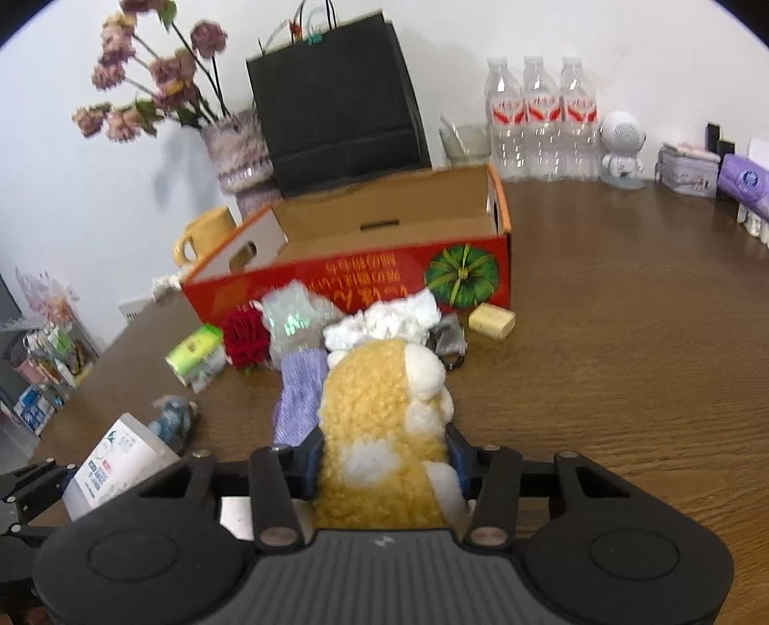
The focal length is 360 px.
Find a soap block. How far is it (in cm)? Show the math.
Location: (495, 322)
Endpoints: (472, 313), (512, 329)
Size in the image = √((512 - 472)² + (329 - 313)²) = 43 px
True size ≈ 3.5 cm
Depth = focal length × true size / size in the image = 360 × 3.5 / 43 = 29.3 cm
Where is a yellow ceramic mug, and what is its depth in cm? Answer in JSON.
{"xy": [204, 233], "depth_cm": 56.8}
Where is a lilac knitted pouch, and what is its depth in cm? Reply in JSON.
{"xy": [305, 369], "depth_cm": 22.5}
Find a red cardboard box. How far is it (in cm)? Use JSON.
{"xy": [356, 222], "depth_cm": 50.3}
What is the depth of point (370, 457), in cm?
10.7
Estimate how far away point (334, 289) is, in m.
0.308
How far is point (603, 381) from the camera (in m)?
0.214
